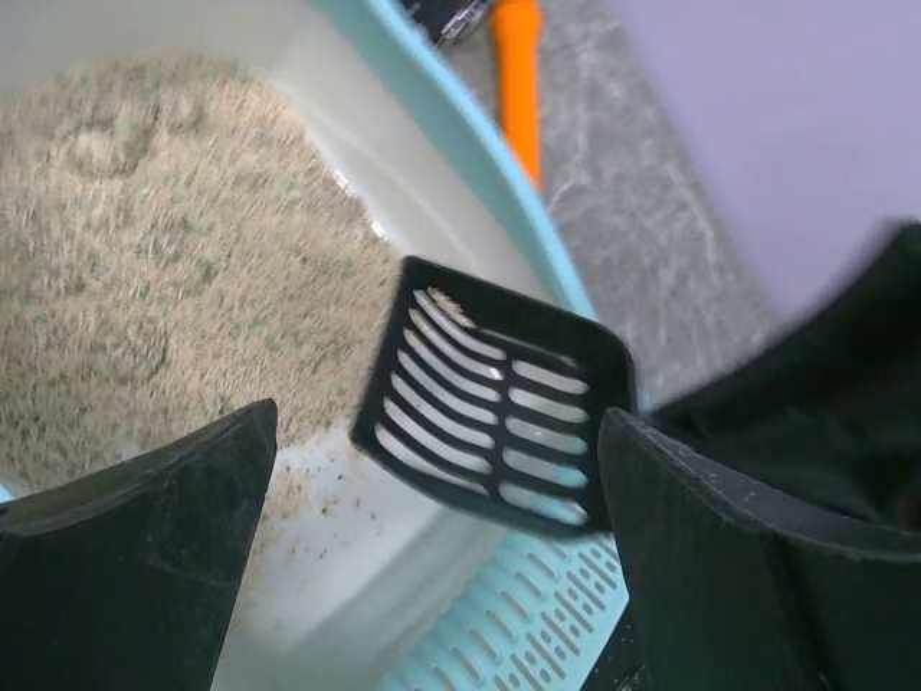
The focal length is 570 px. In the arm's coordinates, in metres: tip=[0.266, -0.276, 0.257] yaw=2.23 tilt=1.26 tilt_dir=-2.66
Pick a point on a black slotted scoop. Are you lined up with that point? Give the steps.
Black slotted scoop: pixel (494, 385)
Going straight down, the gripper lands at: (367, 444)
Gap right in the image ≈ 0.061 m
Gap up in the image ≈ 0.034 m
Image right, in the arm's axes = (cos(yaw), sin(yaw)) = (cos(2.23), sin(2.23)) = (-0.612, 0.790)
Image up, in the arm's axes = (-sin(yaw), cos(yaw)) = (-0.790, -0.612)
Move = gap right · image right + gap up · image up = 0.061 · (-0.612, 0.790) + 0.034 · (-0.790, -0.612) = (-0.064, 0.027) m
Target = tip + move = (0.266, -0.276) + (-0.064, 0.027) = (0.202, -0.249) m
Distance to move = √((-0.064)² + 0.027²) = 0.069 m
Lined up (within 0.02 m)? 0.069 ≥ 0.02, so no
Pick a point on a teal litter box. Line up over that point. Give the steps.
Teal litter box: pixel (426, 172)
Going straight down, the gripper lands at: (367, 444)
Gap right in the image ≈ 0.066 m
Gap up in the image ≈ 0.207 m
Image right, in the arm's axes = (cos(yaw), sin(yaw)) = (cos(2.23), sin(2.23)) = (-0.612, 0.790)
Image up, in the arm's axes = (-sin(yaw), cos(yaw)) = (-0.790, -0.612)
Move = gap right · image right + gap up · image up = 0.066 · (-0.612, 0.790) + 0.207 · (-0.790, -0.612) = (-0.204, -0.075) m
Target = tip + move = (0.266, -0.276) + (-0.204, -0.075) = (0.062, -0.351) m
Distance to move = √((-0.204)² + (-0.075)²) = 0.217 m
Lined up before moving (within 0.02 m)? 0.217 ≥ 0.02, so no
